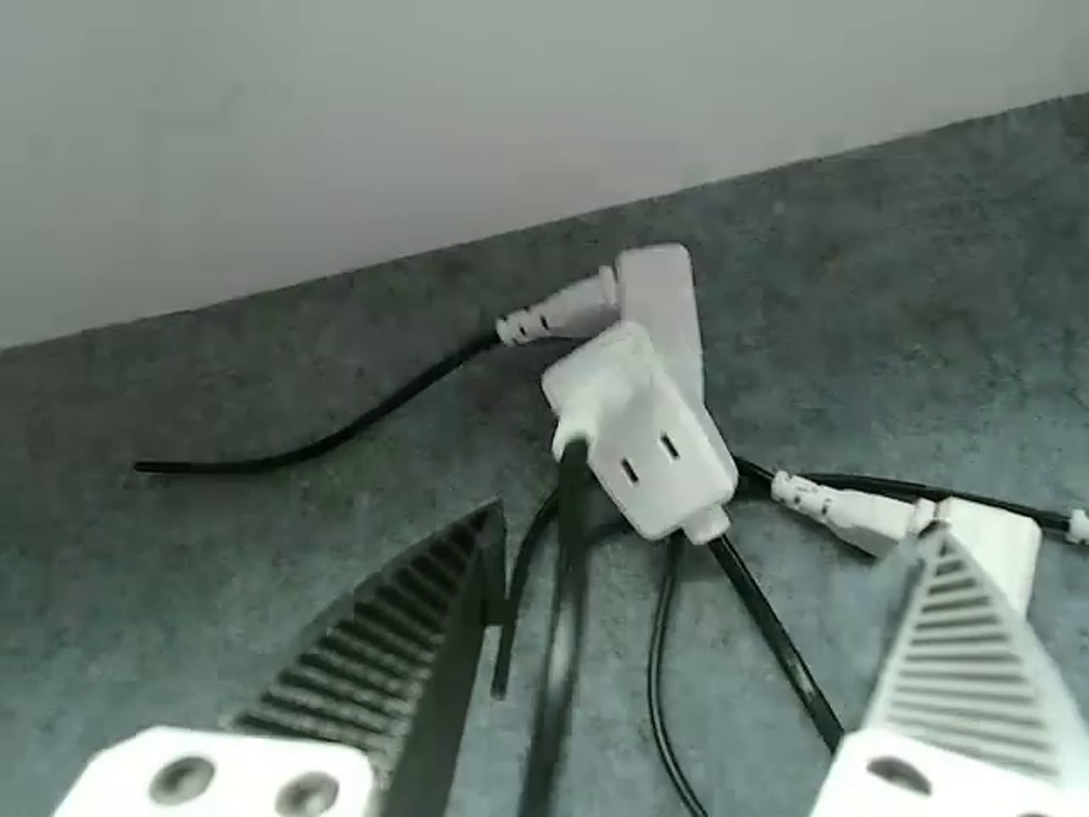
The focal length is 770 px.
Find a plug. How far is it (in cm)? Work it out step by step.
Location: (659, 458)
Edges: (572, 355), (708, 538)
Size in pixels = sqrt((708 - 572)^2 + (538 - 355)^2) = 228 px
True size ≈ 5.7 cm
Depth = focal length * true size / size in pixels = 770 * 5.7 / 228 = 19.2 cm
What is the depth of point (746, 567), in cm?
20.7
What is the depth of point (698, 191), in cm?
26.8
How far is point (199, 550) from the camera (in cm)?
24.3
